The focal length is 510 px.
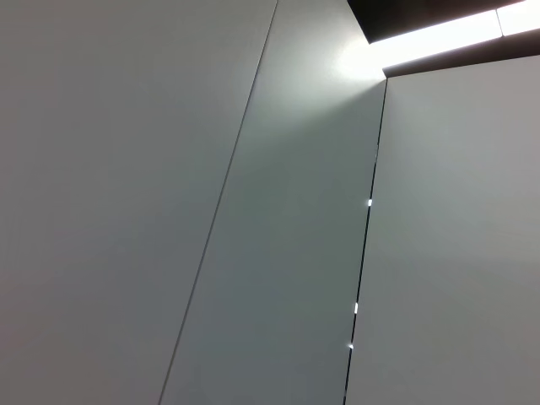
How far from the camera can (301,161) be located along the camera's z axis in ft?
2.606

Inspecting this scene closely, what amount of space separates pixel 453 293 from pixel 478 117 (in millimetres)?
369

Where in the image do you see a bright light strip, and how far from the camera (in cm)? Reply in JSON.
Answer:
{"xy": [439, 29], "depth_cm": 276.3}

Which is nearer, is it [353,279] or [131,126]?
[131,126]

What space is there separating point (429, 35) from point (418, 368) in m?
2.402

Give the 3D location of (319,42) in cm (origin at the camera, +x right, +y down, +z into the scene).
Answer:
(9.5, -28.0, 89.1)

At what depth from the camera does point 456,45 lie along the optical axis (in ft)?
9.214

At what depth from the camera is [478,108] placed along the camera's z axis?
1.016m

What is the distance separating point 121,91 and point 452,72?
0.834 meters

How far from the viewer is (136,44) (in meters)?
0.511

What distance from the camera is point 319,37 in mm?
893

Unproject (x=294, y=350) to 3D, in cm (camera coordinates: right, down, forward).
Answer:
(4.2, 20.3, 71.6)

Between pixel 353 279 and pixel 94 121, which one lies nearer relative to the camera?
pixel 94 121

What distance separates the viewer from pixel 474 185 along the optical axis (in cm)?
92.9

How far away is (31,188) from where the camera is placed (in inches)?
15.76

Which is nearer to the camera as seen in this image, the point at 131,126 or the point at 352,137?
the point at 131,126

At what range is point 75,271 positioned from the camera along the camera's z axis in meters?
0.426

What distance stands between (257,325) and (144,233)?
8.73 inches
